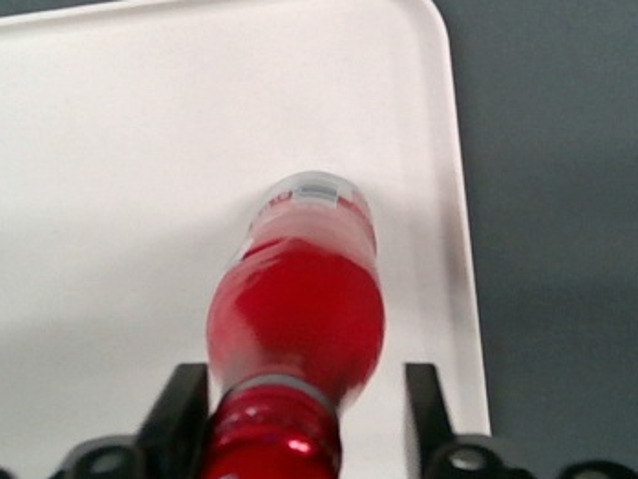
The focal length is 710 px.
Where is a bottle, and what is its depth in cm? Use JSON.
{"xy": [298, 313], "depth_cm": 16.2}
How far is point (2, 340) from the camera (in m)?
0.300
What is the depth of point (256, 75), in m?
0.283
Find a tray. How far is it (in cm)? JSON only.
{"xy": [0, 207], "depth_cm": 29.0}
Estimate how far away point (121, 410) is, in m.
0.305
